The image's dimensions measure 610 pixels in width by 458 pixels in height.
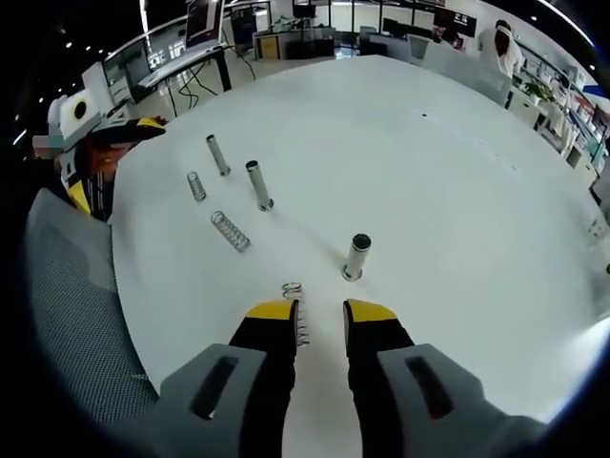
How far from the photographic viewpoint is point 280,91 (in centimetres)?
45.3

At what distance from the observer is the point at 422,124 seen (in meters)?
0.355

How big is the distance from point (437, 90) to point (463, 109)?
12.9 centimetres

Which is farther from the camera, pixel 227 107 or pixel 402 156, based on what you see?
pixel 227 107

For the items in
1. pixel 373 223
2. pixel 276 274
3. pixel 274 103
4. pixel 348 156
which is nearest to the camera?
pixel 276 274

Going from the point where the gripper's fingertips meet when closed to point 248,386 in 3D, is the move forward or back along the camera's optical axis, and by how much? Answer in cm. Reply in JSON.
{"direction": "back", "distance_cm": 7.9}

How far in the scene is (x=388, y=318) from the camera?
8.2 centimetres

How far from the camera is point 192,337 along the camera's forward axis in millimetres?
133

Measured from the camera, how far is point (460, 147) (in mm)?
311

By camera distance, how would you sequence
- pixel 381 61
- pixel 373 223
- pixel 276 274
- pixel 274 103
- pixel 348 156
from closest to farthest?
pixel 276 274, pixel 373 223, pixel 348 156, pixel 274 103, pixel 381 61

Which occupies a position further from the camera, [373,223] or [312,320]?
[373,223]

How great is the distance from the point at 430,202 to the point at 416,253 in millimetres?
80

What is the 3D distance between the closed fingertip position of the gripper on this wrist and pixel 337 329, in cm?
3.1

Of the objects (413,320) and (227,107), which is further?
(227,107)

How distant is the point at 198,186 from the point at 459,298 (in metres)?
0.331

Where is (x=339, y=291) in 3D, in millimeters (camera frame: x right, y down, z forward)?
(23, 58, 160)

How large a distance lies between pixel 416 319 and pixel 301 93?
0.508 metres

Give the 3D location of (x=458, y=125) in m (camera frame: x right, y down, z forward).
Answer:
(0.368, -0.240, 0.366)

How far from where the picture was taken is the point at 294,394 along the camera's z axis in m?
0.107

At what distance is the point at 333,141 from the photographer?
30.4cm

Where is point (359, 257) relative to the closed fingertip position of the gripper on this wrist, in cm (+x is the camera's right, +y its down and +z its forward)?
(2.8, -3.8, 0.4)

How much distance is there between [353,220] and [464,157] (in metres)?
0.284

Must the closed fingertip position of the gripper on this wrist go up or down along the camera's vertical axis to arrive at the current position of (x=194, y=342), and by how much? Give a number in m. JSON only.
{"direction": "down", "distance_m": 0.042}

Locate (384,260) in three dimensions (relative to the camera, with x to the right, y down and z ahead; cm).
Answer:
(6.7, 3.6, 17.5)

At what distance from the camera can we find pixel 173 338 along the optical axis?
12.9 cm

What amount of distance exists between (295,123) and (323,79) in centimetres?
27.9

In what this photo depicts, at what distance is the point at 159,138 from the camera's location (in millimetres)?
377
